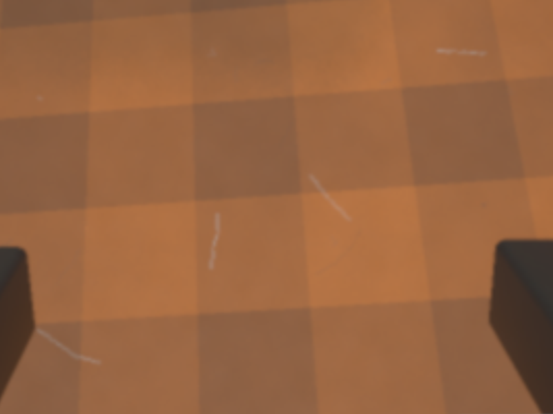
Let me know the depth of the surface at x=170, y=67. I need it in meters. 0.209
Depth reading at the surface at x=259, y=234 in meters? 0.195
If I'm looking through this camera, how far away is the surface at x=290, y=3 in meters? 0.213
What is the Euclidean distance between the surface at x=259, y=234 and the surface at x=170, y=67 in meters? 0.055
